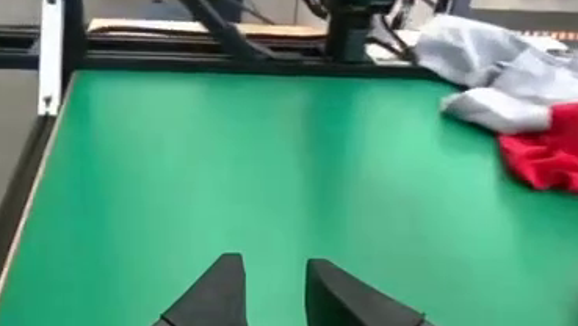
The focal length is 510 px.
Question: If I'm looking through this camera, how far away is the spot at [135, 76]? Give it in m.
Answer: 0.646 meters.

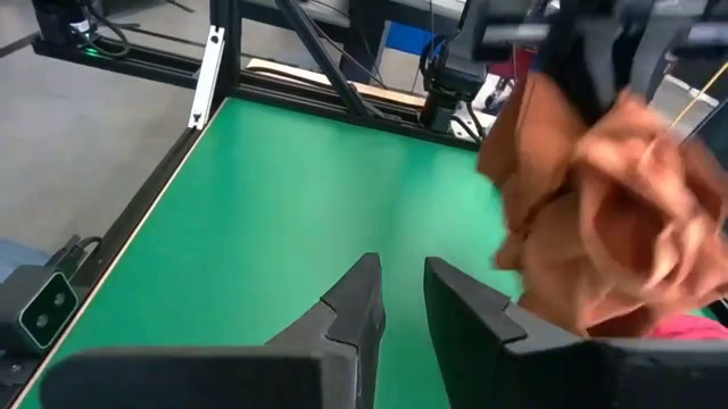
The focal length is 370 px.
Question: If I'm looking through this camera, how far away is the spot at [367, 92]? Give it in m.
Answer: 0.745 meters.

